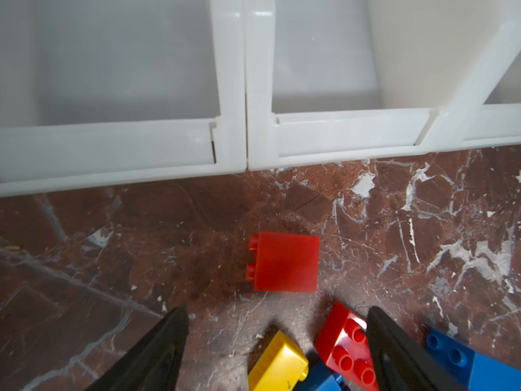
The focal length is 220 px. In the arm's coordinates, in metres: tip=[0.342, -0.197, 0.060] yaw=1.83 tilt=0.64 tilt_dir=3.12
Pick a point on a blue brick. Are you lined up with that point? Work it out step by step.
Blue brick: pixel (480, 372)
Where the gripper would land if it went straight down: (258, 289)
Error right in the image ≈ 0.135 m
Error up in the image ≈ -0.046 m
Image right, in the arm's axes = (cos(yaw), sin(yaw)) = (cos(1.83), sin(1.83)) = (-0.256, 0.967)
Image up, in the arm's axes = (-sin(yaw), cos(yaw)) = (-0.967, -0.256)
Move = error right × image right + error up × image up = 0.135 × (-0.256, 0.967) + (-0.046) × (-0.967, -0.256) = (0.010, 0.142) m
New position = tip + move = (0.342, -0.197) + (0.010, 0.142) = (0.352, -0.055) m
Distance to move = √(0.010² + 0.142²) = 0.142 m
Lined up (within 0.02 m)? 0.142 ≥ 0.02, so no
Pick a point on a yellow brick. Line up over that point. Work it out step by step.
Yellow brick: pixel (280, 367)
Where the gripper would land if it went straight down: (258, 289)
Error right in the image ≈ 0.012 m
Error up in the image ≈ -0.037 m
Image right, in the arm's axes = (cos(yaw), sin(yaw)) = (cos(1.83), sin(1.83)) = (-0.256, 0.967)
Image up, in the arm's axes = (-sin(yaw), cos(yaw)) = (-0.967, -0.256)
Move = error right × image right + error up × image up = 0.012 × (-0.256, 0.967) + (-0.037) × (-0.967, -0.256) = (0.033, 0.021) m
New position = tip + move = (0.342, -0.197) + (0.033, 0.021) = (0.375, -0.176) m
Distance to move = √(0.033² + 0.021²) = 0.039 m
Already lined up (within 0.02 m)? 0.039 ≥ 0.02, so no
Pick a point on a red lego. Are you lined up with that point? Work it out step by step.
Red lego: pixel (285, 270)
Where the gripper would land if it went straight down: (258, 289)
Error right in the image ≈ 0.014 m
Error up in the image ≈ 0.014 m
Image right, in the arm's axes = (cos(yaw), sin(yaw)) = (cos(1.83), sin(1.83)) = (-0.256, 0.967)
Image up, in the arm's axes = (-sin(yaw), cos(yaw)) = (-0.967, -0.256)
Move = error right × image right + error up × image up = 0.014 × (-0.256, 0.967) + 0.014 × (-0.967, -0.256) = (-0.017, 0.010) m
New position = tip + move = (0.342, -0.197) + (-0.017, 0.010) = (0.325, -0.187) m
Distance to move = √((-0.017)² + 0.010²) = 0.01972 m
Lined up (within 0.02 m)? 0.01972 < 0.02, so yes
